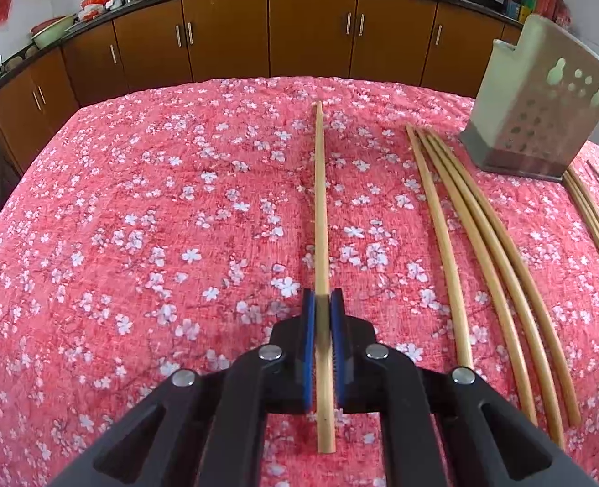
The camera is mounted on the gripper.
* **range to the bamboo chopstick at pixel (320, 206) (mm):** 157
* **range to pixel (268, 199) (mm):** 172
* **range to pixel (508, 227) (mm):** 158
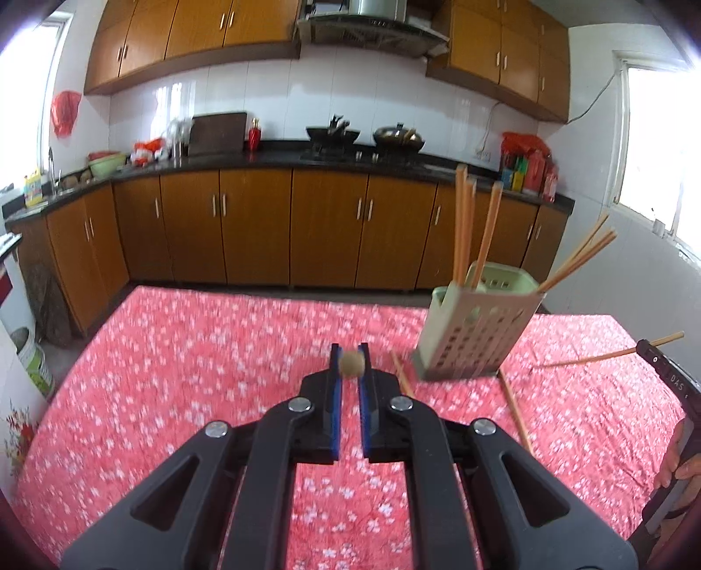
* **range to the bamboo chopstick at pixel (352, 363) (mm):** 115
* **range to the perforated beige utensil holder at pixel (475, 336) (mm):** 283
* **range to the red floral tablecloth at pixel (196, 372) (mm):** 280
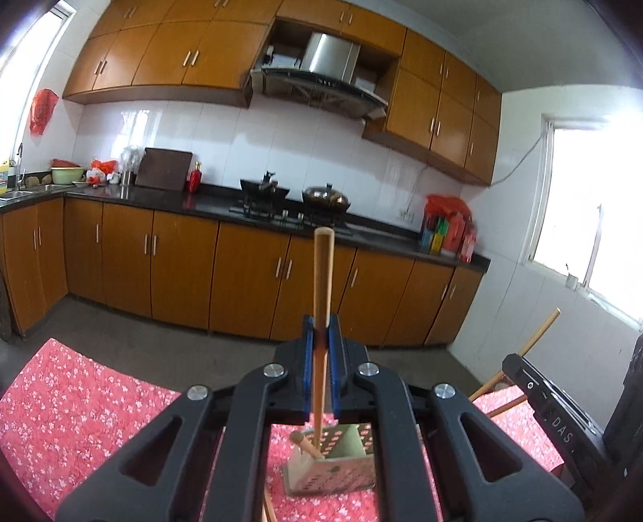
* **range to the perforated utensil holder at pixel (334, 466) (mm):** 174
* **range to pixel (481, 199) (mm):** 1786
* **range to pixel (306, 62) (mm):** 1183
